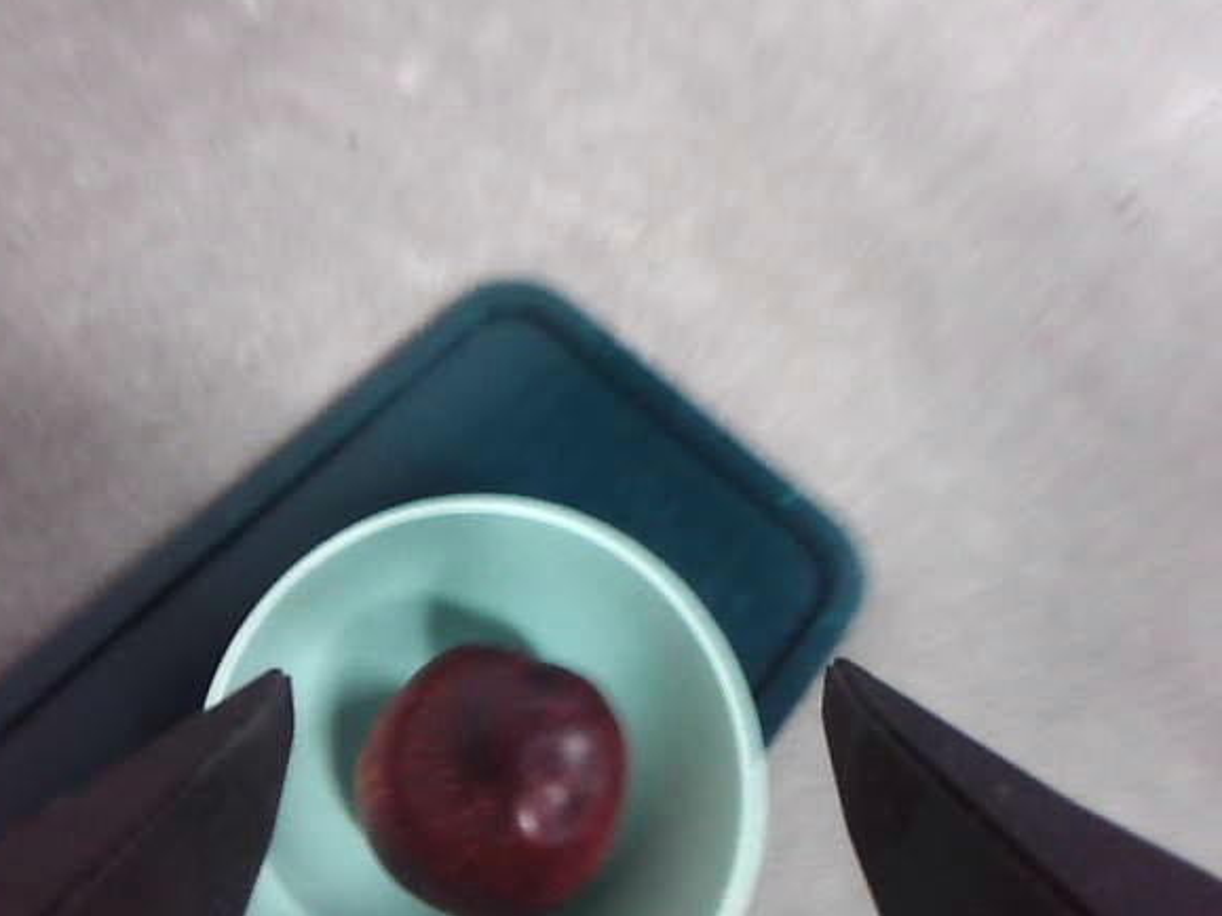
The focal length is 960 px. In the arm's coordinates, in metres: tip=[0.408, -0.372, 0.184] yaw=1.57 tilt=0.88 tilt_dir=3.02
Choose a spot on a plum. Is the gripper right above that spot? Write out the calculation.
Plum: pixel (488, 784)
Spot straight below the gripper: (505, 813)
Offset right in the image ≈ -0.004 m
Offset up in the image ≈ 0.006 m
Image right, in the arm's axes = (cos(yaw), sin(yaw)) = (cos(1.57), sin(1.57)) = (0.001, 1.000)
Image up, in the arm's axes = (-sin(yaw), cos(yaw)) = (-1.000, 0.001)
Move = offset right × image right + offset up × image up = -0.004 × (0.001, 1.000) + 0.006 × (-1.000, 0.001) = (-0.006, -0.004) m
New position = tip + move = (0.408, -0.372) + (-0.006, -0.004) = (0.402, -0.376) m
Length of the move = √((-0.006)² + (-0.004)²) = 0.007 m
Lined up (within 0.02 m)? 0.007 < 0.02, so yes
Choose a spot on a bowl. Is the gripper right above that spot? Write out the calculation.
Bowl: pixel (695, 800)
Spot straight below the gripper: (505, 813)
Offset right in the image ≈ 0.047 m
Offset up in the image ≈ 0.007 m
Image right, in the arm's axes = (cos(yaw), sin(yaw)) = (cos(1.57), sin(1.57)) = (0.001, 1.000)
Image up, in the arm's axes = (-sin(yaw), cos(yaw)) = (-1.000, 0.001)
Move = offset right × image right + offset up × image up = 0.047 × (0.001, 1.000) + 0.007 × (-1.000, 0.001) = (-0.007, 0.047) m
New position = tip + move = (0.408, -0.372) + (-0.007, 0.047) = (0.401, -0.325) m
Length of the move = √((-0.007)² + 0.047²) = 0.048 m
Lined up (within 0.02 m)? 0.048 ≥ 0.02, so no
